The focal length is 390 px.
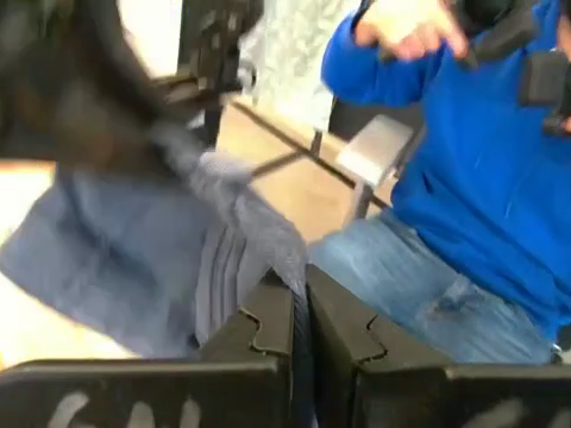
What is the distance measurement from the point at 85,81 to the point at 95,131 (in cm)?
1.8

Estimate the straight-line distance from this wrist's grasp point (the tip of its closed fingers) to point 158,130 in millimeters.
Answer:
88

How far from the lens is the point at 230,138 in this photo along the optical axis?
6.869ft

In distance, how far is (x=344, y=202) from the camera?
1927mm

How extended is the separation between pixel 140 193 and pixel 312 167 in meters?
1.972

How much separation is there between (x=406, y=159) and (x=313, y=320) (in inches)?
30.88

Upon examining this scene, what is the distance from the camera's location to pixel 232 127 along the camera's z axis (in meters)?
2.194

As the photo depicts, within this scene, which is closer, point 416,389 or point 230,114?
point 416,389

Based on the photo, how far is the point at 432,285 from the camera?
65.8cm

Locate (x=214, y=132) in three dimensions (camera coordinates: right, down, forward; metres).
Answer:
(-0.121, -0.138, 0.650)

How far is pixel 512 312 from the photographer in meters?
0.650

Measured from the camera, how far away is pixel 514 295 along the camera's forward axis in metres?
0.647

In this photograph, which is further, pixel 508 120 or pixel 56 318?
pixel 508 120

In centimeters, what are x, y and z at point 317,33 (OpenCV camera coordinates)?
(16.9, -98.1, 210.7)

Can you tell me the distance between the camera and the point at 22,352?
265 mm

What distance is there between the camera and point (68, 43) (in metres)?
0.127

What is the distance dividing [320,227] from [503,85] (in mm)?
1158

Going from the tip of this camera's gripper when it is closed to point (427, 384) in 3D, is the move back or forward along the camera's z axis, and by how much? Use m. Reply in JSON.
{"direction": "back", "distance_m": 0.069}

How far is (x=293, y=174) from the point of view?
1996mm

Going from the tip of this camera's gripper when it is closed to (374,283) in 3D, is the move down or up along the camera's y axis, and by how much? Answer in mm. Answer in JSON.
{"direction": "down", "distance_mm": 98}

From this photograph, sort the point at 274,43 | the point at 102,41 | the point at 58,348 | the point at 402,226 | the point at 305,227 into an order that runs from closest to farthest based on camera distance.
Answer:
1. the point at 102,41
2. the point at 58,348
3. the point at 402,226
4. the point at 305,227
5. the point at 274,43

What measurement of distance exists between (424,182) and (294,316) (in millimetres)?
725

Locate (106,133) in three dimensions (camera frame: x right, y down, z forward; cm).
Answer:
(-6.6, -2.9, 13.8)

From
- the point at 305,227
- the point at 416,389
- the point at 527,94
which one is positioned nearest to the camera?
the point at 416,389

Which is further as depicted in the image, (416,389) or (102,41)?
(102,41)

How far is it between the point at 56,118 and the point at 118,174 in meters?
0.028

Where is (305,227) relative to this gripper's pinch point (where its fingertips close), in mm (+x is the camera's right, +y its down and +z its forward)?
(78, 40, 1582)
